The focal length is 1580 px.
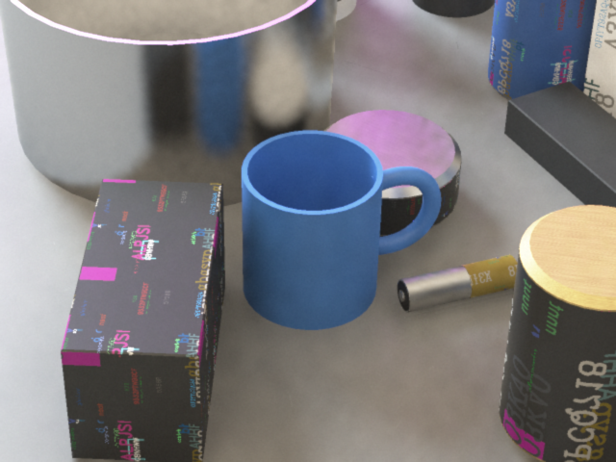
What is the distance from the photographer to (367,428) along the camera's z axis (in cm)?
77.9

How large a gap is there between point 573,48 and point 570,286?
311mm

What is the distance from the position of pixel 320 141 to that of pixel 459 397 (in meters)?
0.156

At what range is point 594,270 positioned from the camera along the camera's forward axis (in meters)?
0.705

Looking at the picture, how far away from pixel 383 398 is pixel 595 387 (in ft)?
0.395

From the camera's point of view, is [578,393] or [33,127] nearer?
[578,393]

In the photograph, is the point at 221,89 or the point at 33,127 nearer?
the point at 221,89

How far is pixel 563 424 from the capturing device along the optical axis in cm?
73.8

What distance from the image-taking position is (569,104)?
96.0 cm

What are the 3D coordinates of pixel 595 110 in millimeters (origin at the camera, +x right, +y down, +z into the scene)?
(174, -73, 955)

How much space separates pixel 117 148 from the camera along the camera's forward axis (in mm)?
886

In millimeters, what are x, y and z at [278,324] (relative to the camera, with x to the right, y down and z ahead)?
(-16, 50, 838)

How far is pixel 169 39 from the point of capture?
1.051m

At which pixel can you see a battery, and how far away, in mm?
[457,283], 843 mm

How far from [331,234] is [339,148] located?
0.066 m

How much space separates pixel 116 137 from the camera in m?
0.881

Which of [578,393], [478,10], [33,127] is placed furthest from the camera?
[478,10]

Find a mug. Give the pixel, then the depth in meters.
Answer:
[325,246], 0.801 meters

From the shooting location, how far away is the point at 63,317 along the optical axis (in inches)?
33.06
